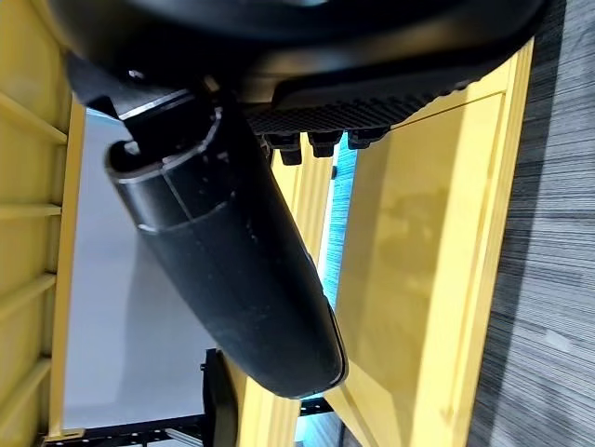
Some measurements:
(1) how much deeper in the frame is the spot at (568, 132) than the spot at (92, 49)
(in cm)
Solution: About 56.4 cm.
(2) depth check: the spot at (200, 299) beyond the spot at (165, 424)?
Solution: No.
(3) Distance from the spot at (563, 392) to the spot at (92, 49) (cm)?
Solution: They're about 85.0 cm apart.
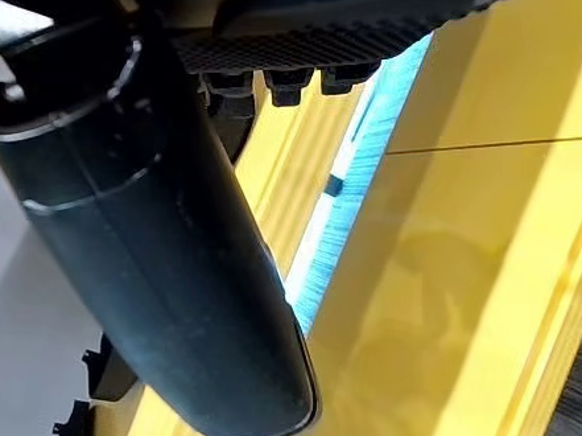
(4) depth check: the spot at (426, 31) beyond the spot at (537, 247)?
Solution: No.
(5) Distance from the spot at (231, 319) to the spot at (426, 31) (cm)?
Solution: They're about 6.0 cm apart.
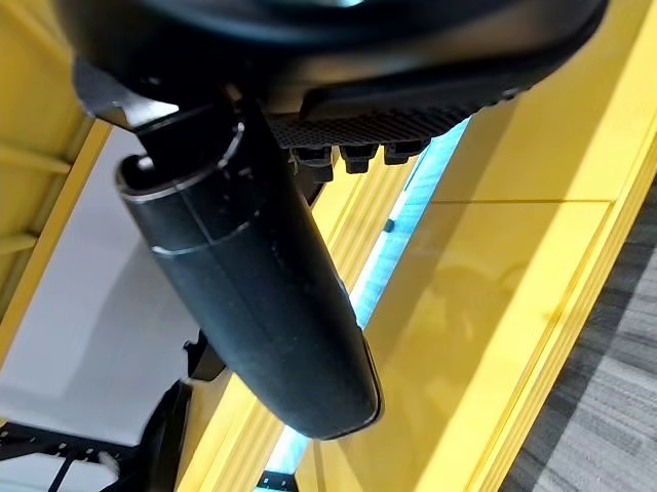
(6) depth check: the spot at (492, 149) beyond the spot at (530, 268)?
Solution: Yes.
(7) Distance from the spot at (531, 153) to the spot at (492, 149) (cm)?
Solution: They're about 12.1 cm apart.
